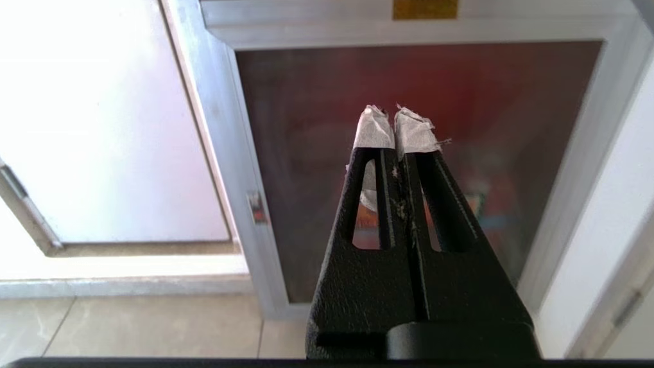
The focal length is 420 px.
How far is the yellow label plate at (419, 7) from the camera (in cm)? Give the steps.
Real size ≈ 9.2 cm
Endpoints: (392, 8), (457, 7)
Size in the image = √((457 - 392)² + (8 - 7)²) = 65 px
Distance = focal length × real size / size in the image = 420 × 9.2 / 65 = 59.4 cm
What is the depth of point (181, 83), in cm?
90.9
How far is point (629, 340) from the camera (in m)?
0.774
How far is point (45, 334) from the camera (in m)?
1.215
